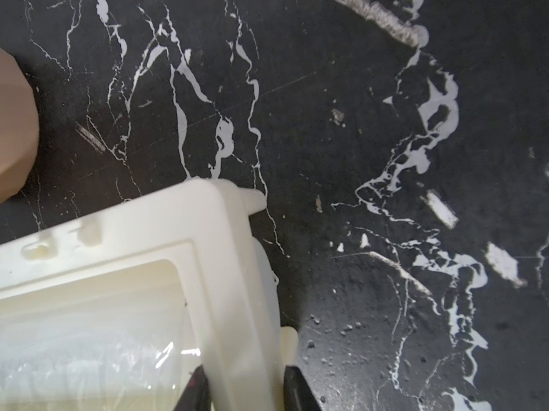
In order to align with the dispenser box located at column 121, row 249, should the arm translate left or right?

I'd say left.

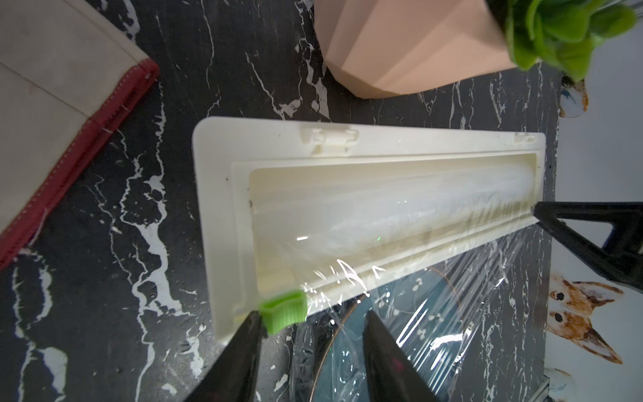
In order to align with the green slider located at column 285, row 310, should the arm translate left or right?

I'd say left.

